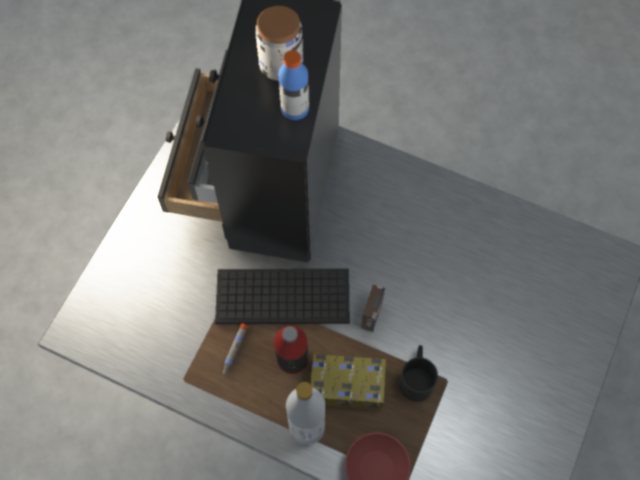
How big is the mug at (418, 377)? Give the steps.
Real size ≈ 9.2 cm
Edge pixels: (404, 396), (430, 362)
Apparent size = √((430 − 404)² + (396 − 362)²) = 43 px
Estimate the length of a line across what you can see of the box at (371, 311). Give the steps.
Real size ≈ 10.4 cm
Edge pixels: (366, 329), (379, 286)
Apparent size = √((379 − 366)² + (329 − 286)²) = 45 px
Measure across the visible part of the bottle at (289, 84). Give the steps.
Real size ≈ 5.0 cm
Edge pixels: (279, 85), (307, 84)
Apparent size = √((307 − 279)² + (85 − 84)²) = 28 px
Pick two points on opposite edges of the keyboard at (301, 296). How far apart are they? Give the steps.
Real size ≈ 29.7 cm
Edge pixels: (216, 296), (348, 296)
Apparent size = 348 − 216 = 132 px
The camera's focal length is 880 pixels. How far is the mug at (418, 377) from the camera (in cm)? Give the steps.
Distance = focal length × real size / apparent size = 880 × 9.2 / 43 = 188.3 cm
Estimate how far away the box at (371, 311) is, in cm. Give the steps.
Distance = focal length × real size / apparent size = 880 × 10.4 / 45 = 203.4 cm
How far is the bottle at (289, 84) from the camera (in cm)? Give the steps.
Distance = focal length × real size / apparent size = 880 × 5.0 / 28 = 157.1 cm
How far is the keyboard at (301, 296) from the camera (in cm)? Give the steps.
Distance = focal length × real size / apparent size = 880 × 29.7 / 132 = 198.0 cm
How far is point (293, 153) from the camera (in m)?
1.62
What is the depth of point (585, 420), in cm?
188.1
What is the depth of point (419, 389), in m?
1.91
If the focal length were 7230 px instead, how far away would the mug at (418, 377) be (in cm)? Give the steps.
Distance = focal length × real size / apparent size = 7230 × 9.2 / 43 = 1546.9 cm
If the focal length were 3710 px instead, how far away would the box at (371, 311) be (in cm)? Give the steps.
Distance = focal length × real size / apparent size = 3710 × 10.4 / 45 = 857.4 cm
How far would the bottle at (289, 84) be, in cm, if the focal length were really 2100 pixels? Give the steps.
Distance = focal length × real size / apparent size = 2100 × 5.0 / 28 = 375.0 cm
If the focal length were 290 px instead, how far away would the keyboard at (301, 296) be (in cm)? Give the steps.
Distance = focal length × real size / apparent size = 290 × 29.7 / 132 = 65.2 cm
